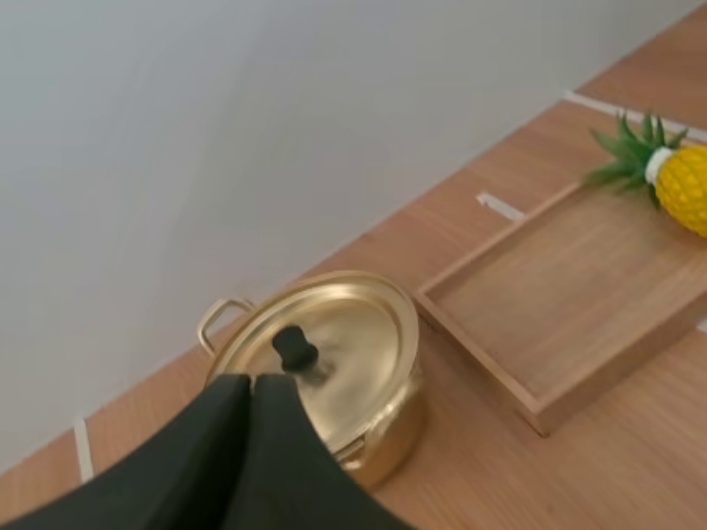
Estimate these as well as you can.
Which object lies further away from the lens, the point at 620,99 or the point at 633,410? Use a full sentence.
Comparing how far the point at 620,99 and the point at 633,410 are from the camera, the farther is the point at 620,99.

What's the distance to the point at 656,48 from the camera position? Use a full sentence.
From the viewpoint of this photo, the point at 656,48 is 70.5 centimetres away.

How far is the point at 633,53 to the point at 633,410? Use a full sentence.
The vector from the point at 633,53 to the point at 633,410 has a length of 46.8 centimetres.

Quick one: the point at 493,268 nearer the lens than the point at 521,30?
Yes.

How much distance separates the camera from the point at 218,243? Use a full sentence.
The point at 218,243 appears at a camera distance of 60.5 centimetres.

